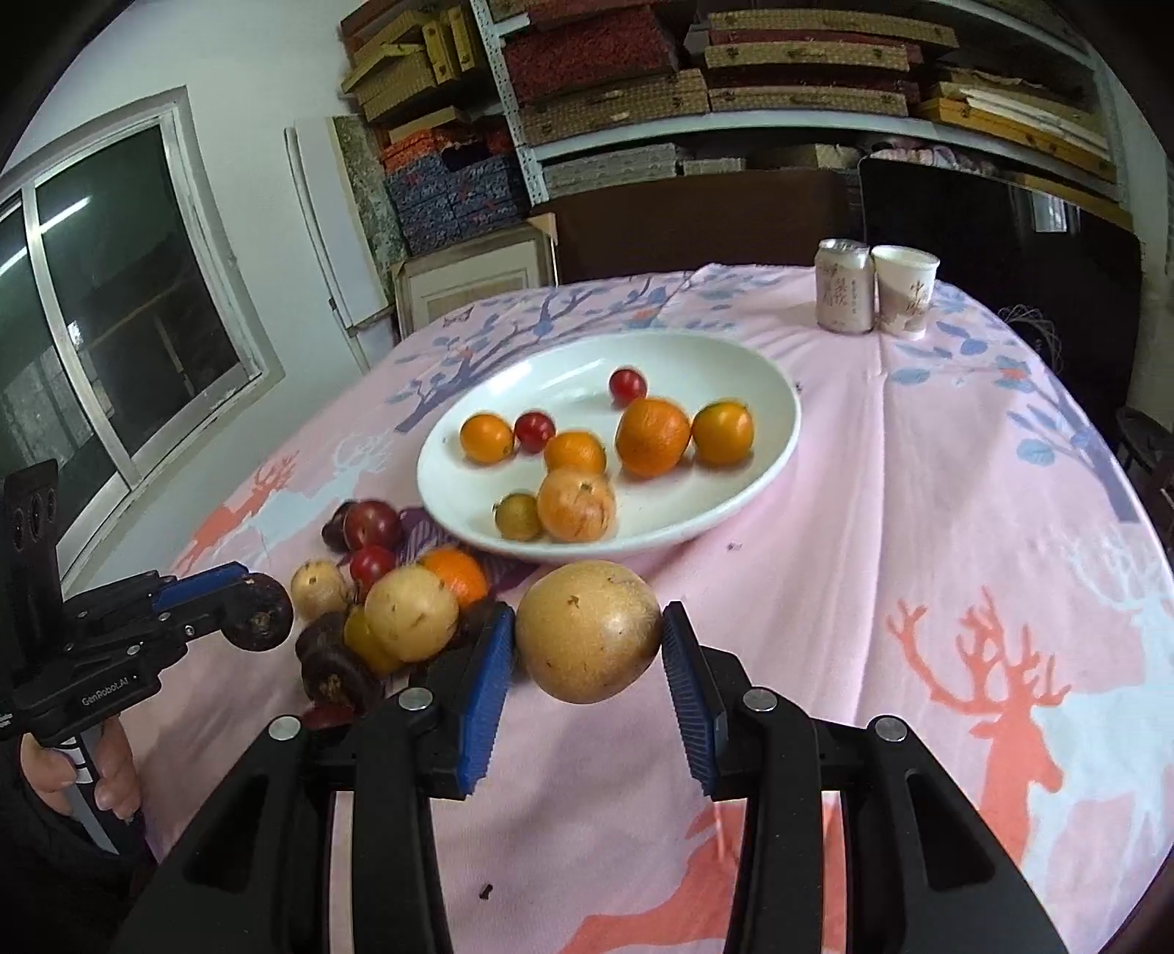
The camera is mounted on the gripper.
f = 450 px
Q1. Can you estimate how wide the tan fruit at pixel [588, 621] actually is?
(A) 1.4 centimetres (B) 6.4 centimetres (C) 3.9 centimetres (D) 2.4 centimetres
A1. C

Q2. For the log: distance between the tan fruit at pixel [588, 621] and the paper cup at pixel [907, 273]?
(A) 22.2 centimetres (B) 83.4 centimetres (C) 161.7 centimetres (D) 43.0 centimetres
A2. D

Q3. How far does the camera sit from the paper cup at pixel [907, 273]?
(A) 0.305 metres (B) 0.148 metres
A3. A

